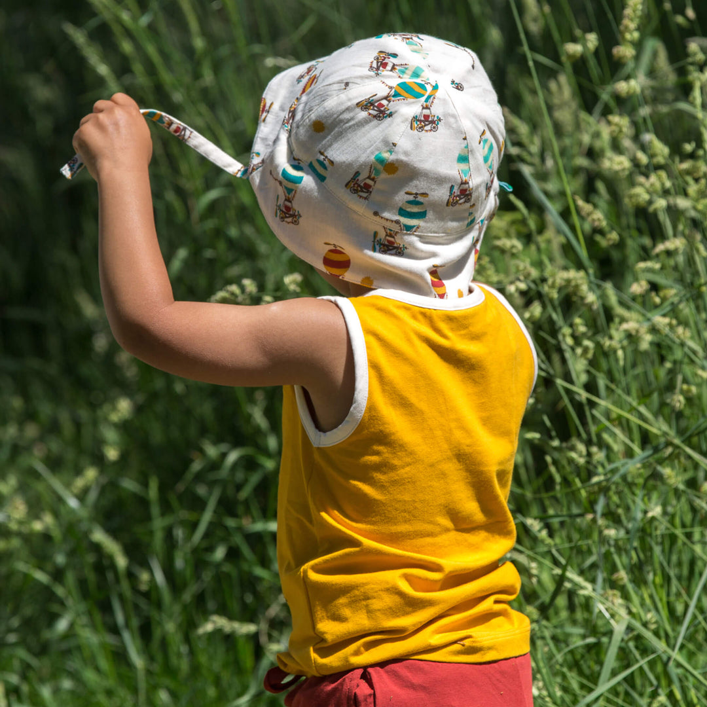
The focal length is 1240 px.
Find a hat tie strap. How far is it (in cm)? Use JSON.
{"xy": [182, 136], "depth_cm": 92.9}
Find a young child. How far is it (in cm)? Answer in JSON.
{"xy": [361, 365], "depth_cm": 83.2}
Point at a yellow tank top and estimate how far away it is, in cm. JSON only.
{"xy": [408, 489], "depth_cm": 86.6}
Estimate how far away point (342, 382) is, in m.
0.841
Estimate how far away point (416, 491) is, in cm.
86.8
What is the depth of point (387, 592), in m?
0.857
